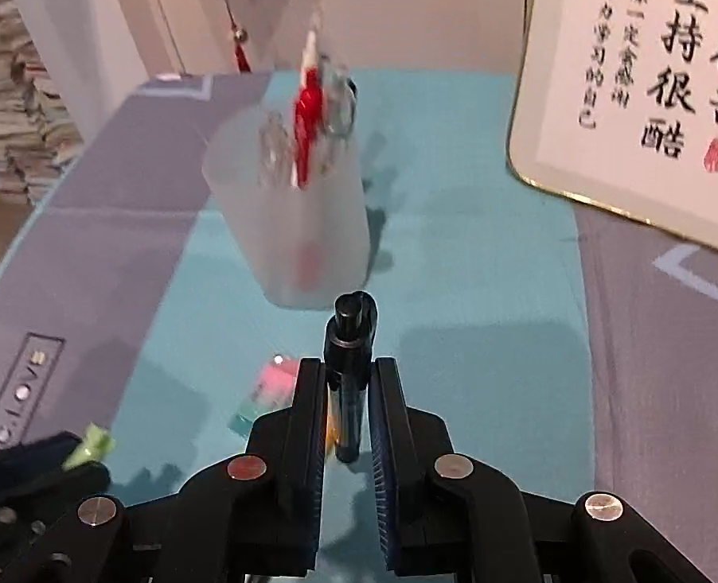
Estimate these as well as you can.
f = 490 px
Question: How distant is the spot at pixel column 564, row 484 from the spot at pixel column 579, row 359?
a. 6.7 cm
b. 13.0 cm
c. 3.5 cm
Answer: a.

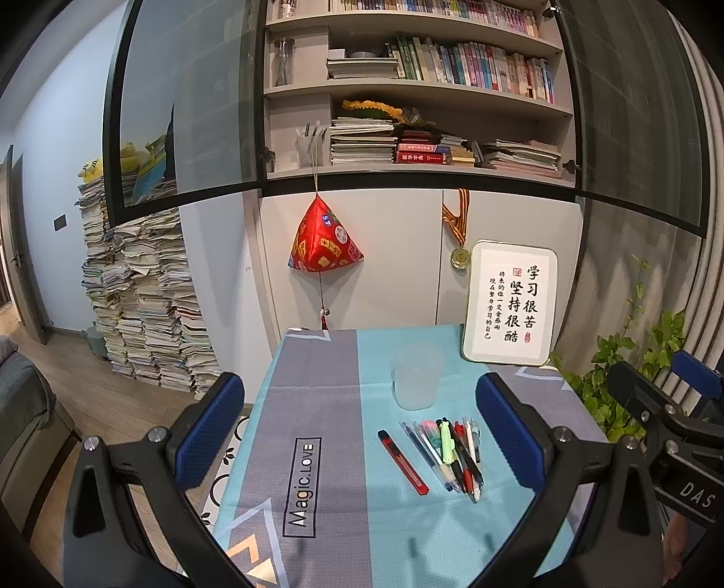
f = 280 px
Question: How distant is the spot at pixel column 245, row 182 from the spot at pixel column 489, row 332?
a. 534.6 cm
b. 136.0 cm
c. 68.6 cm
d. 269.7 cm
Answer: c.

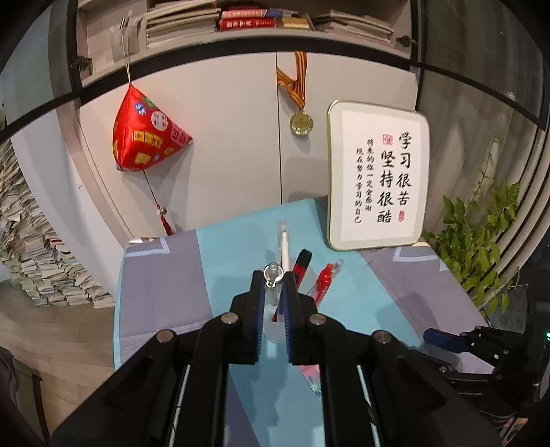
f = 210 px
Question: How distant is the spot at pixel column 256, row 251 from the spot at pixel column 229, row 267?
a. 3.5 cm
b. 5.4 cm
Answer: b.

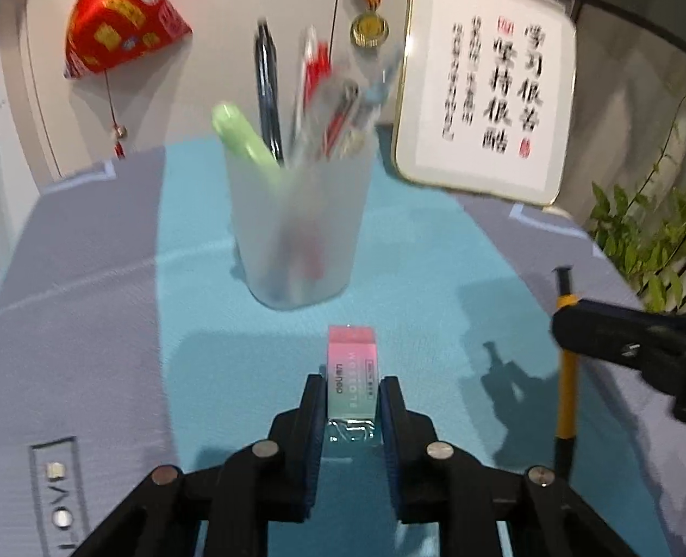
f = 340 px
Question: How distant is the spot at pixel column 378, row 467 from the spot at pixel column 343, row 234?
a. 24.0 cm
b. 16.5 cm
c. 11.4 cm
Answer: c.

